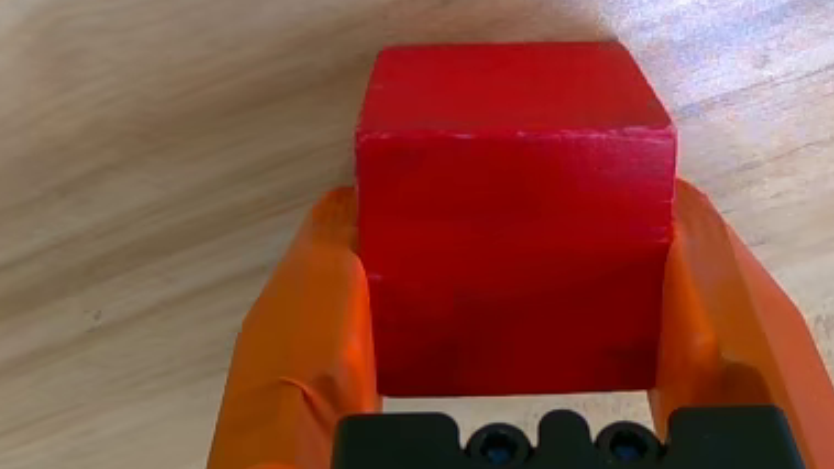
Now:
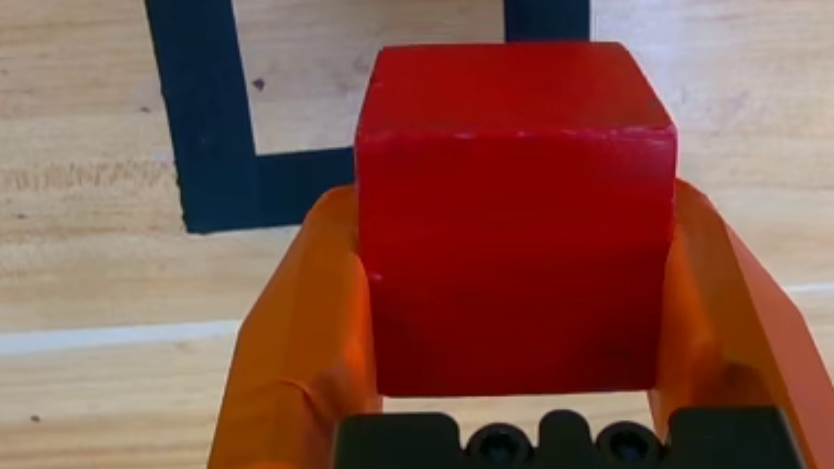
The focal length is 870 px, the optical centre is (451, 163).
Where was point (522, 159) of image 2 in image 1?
moved
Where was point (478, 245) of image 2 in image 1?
moved
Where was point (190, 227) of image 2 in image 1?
out of view
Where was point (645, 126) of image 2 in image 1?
on the gripper
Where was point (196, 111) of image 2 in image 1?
out of view
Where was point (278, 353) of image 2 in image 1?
on the gripper
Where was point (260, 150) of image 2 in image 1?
out of view
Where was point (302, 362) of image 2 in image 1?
on the gripper
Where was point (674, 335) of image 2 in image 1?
on the gripper
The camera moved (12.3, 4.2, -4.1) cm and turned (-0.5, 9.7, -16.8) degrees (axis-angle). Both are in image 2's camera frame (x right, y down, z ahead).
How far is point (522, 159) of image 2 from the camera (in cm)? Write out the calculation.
Match in image 1: it moved, so can't triangulate
Estimated depth ≈ 10.5 cm
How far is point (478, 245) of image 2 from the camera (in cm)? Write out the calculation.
Match in image 1: it moved, so can't triangulate
Estimated depth ≈ 11.0 cm
